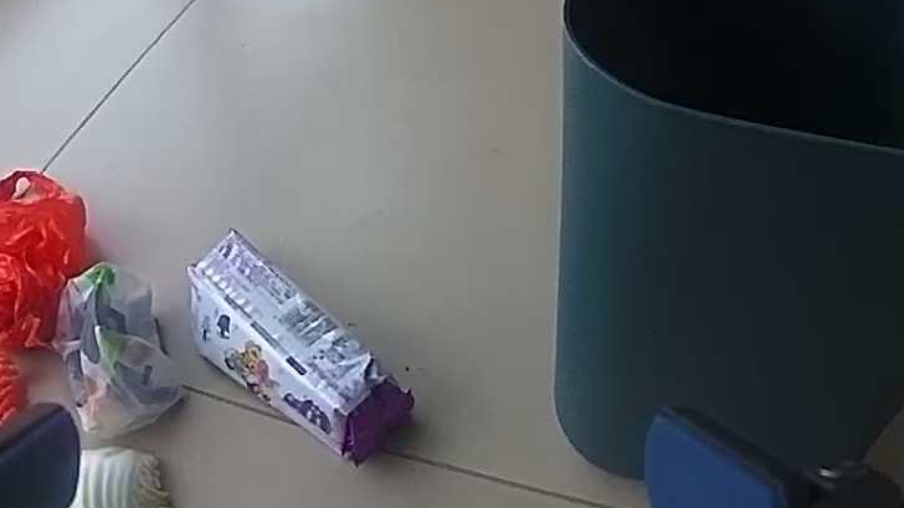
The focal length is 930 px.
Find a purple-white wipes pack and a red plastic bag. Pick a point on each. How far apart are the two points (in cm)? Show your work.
Purple-white wipes pack: pixel (297, 348), depth ≈ 56.0 cm
Red plastic bag: pixel (18, 267), depth ≈ 62.0 cm
Gap across the image ≈ 21.0 cm
Depth gap = 62.0 − 56.0 = 6.0 cm
Straight-line distance = √(gap across the image² + depth gap²) = √(21.0² + 6.0²) = 21.8 cm
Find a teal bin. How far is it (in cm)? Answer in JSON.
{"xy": [800, 186], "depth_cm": 31.9}
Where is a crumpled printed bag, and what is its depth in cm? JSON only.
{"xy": [119, 354], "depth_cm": 57.3}
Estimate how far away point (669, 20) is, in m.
0.502
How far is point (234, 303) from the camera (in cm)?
59.2
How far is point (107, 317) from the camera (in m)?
0.587
